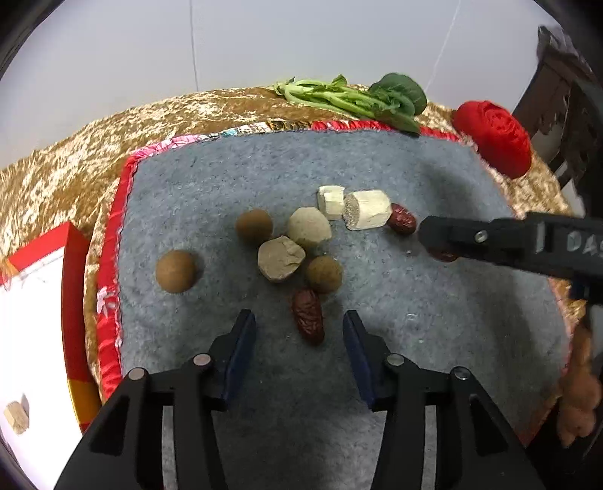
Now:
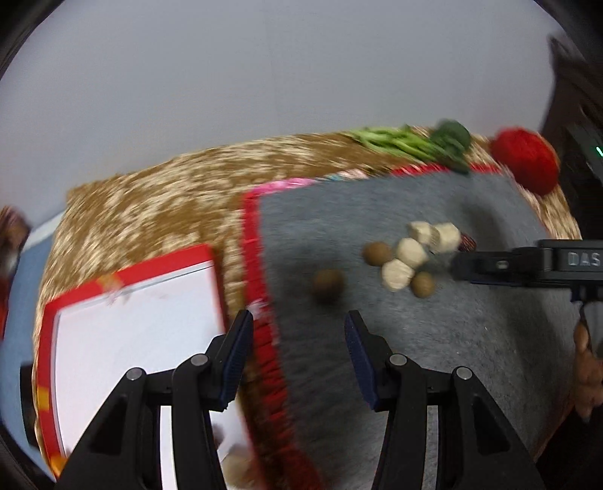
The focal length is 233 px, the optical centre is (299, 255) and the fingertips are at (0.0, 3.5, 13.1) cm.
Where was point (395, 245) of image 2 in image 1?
[288, 217]
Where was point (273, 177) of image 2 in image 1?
[165, 137]
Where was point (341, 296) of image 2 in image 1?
[197, 284]
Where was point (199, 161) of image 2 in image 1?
[103, 127]
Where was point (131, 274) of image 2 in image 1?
[18, 259]
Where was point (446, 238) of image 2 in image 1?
[368, 209]
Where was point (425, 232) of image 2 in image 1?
[337, 200]
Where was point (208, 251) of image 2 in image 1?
[70, 230]
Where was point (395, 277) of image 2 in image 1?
[276, 261]
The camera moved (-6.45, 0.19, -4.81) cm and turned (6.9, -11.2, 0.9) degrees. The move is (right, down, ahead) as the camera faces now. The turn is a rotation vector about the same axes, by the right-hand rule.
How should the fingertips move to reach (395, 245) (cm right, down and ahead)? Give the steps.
Match in image 1: (288, 217)
Lens distortion: too large to triangulate
Estimated depth ≈ 20.3 cm
Right of the camera ≈ 8.9 cm
Down from the camera ≈ -0.9 cm
From the fingertips = (right, down, depth) - fingertips = (8.9, -0.9, 20.3) - (0.0, 3.5, 13.1) = (8.9, -4.4, 7.2) cm
Between the fingers? no
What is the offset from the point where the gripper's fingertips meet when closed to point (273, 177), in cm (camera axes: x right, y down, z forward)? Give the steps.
Match in image 1: (165, 137)
Lens distortion: too large to triangulate
Estimated depth ≈ 25.7 cm
Right of the camera ≈ -2.9 cm
Down from the camera ≈ -9.0 cm
From the fingertips = (right, down, depth) - fingertips = (-2.9, -9.0, 25.7) - (0.0, 3.5, 13.1) = (-2.9, -12.5, 12.6) cm
Between the fingers? no
